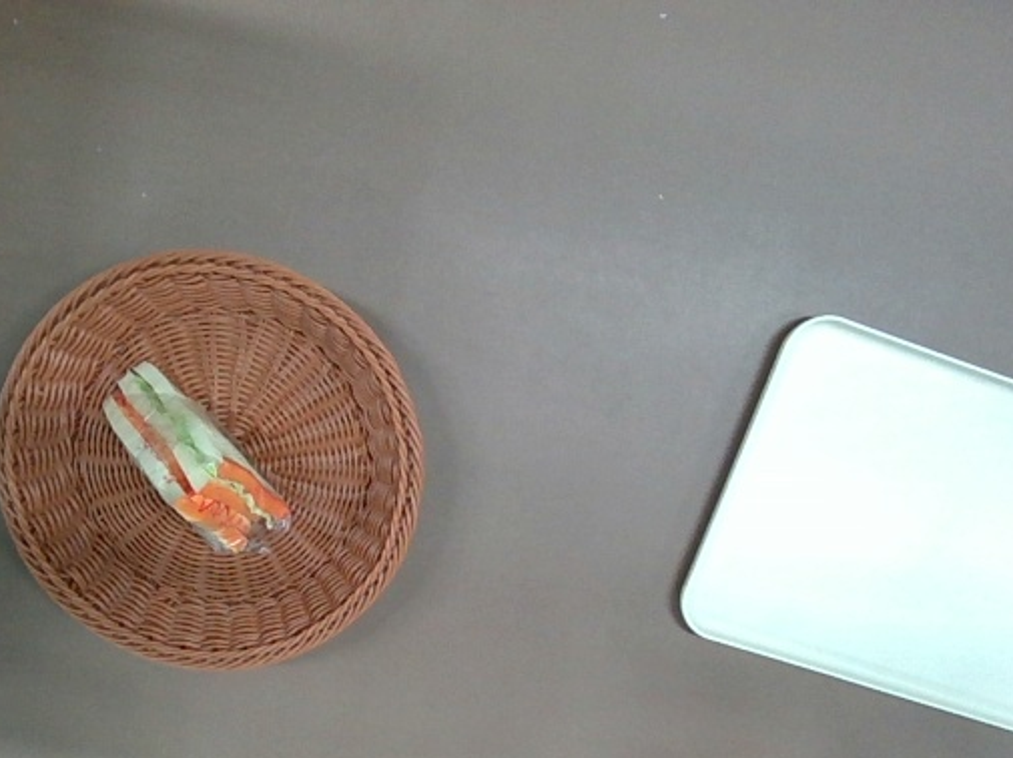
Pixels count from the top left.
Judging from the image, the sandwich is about 145mm long.
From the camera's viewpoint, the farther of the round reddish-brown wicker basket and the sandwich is the round reddish-brown wicker basket.
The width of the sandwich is 57mm.
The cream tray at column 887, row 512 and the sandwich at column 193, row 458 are 527mm apart.
